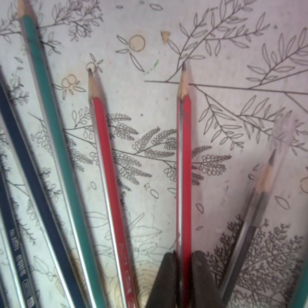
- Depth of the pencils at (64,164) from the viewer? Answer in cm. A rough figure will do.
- Approximately 11 cm.
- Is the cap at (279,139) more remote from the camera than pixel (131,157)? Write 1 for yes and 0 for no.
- 0
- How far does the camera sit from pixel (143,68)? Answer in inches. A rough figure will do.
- Roughly 4 in.
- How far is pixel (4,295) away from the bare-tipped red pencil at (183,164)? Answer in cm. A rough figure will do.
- roughly 13 cm
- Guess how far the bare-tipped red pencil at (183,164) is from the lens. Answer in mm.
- It's 95 mm away.
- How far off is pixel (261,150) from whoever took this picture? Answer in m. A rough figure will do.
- Roughly 0.09 m.
